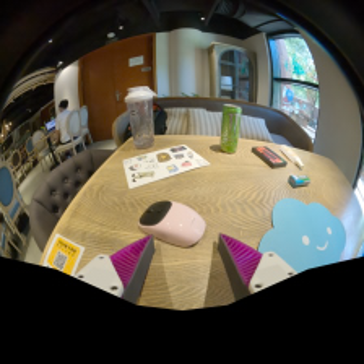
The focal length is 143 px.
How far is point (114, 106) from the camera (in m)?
2.548
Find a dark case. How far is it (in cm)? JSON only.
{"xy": [268, 156], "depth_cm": 38.4}
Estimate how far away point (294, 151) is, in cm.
47.0
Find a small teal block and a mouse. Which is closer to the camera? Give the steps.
Small teal block: at (299, 180), depth ~ 27.7 cm
Mouse: at (172, 221), depth ~ 19.5 cm
Comparison: 19.5 < 27.7
Closer to the camera: mouse
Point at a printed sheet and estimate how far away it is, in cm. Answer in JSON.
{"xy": [165, 161], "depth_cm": 39.6}
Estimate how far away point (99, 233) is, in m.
0.209
